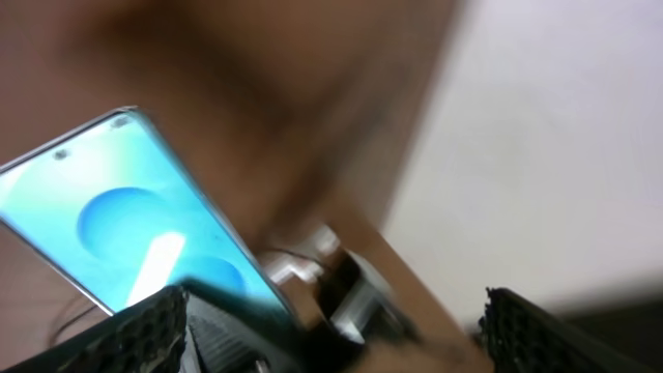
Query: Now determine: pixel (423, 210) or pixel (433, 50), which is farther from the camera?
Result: pixel (423, 210)
